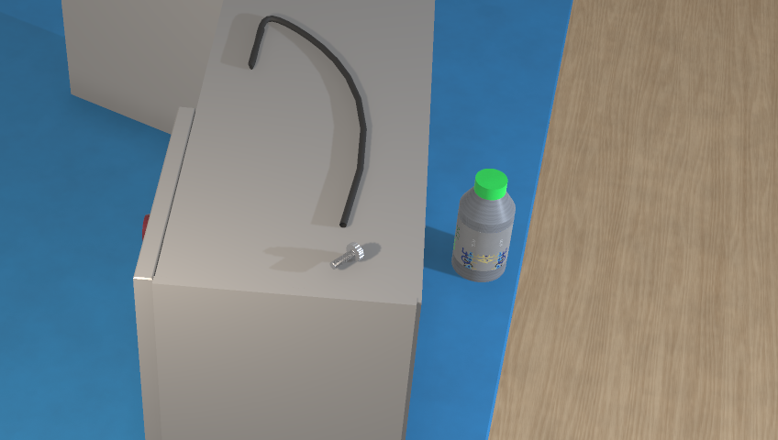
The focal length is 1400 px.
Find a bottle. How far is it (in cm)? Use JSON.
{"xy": [483, 228], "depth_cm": 129.9}
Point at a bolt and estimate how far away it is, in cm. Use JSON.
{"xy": [350, 254], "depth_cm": 102.0}
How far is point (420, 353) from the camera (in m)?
1.272
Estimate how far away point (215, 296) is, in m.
1.002
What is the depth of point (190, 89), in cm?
142.0
